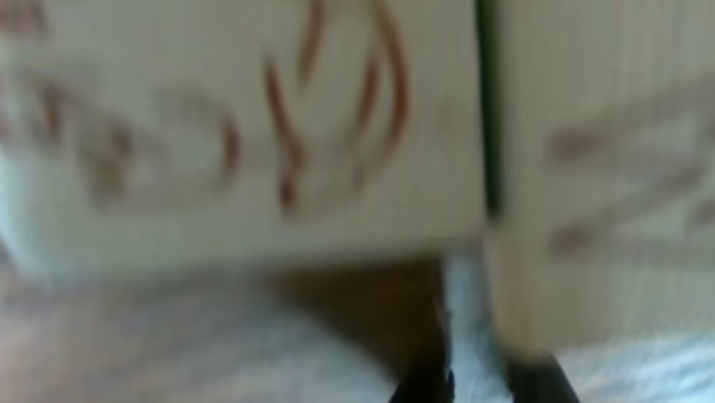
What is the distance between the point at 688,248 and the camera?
45 mm

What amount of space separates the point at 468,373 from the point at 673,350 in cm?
2.9

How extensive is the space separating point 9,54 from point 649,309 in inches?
1.68

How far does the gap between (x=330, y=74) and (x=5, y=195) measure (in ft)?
0.068

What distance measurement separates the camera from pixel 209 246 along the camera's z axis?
0.046 meters

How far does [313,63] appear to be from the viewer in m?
0.039

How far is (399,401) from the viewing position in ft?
0.263

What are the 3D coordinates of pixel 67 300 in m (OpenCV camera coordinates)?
(-0.034, 0.012, 0.092)

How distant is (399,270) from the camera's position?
0.286 feet

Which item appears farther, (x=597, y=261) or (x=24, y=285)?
(x=24, y=285)

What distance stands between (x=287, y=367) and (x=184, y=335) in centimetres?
1.4

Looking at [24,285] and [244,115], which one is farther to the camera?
[24,285]

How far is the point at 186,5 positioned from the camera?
37 mm

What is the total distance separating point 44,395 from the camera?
0.102 meters

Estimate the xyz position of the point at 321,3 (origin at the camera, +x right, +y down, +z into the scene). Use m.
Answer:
(-0.002, -0.010, 0.037)

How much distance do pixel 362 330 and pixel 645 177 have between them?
0.187 feet

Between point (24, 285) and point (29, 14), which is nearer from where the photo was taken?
point (29, 14)

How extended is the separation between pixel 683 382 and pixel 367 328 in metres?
0.047

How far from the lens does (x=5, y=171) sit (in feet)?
0.143

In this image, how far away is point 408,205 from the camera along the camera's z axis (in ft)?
0.143

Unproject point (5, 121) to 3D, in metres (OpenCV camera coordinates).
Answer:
(-0.019, -0.005, 0.042)
